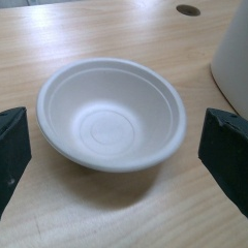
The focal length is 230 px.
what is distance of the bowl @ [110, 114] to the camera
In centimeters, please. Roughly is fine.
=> About 25cm.
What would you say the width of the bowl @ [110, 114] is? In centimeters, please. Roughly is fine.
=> About 13cm.
